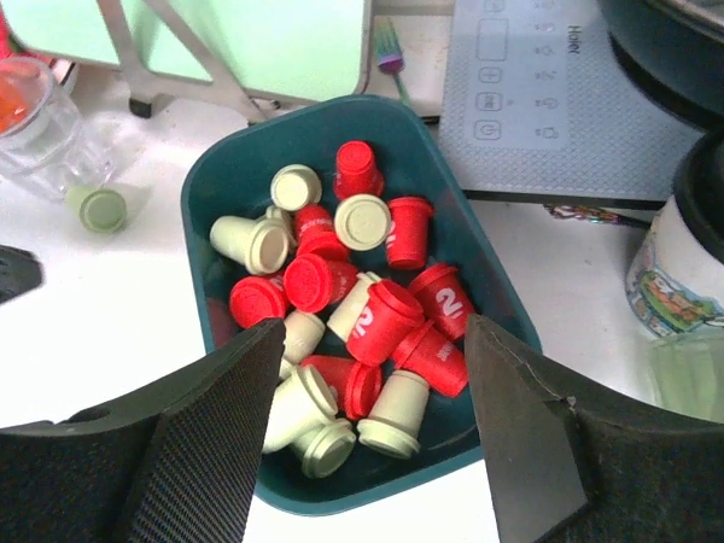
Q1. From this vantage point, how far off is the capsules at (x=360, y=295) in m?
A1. 0.29 m.

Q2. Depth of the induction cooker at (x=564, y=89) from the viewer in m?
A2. 0.32 m.

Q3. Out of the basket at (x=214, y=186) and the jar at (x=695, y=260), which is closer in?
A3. The jar.

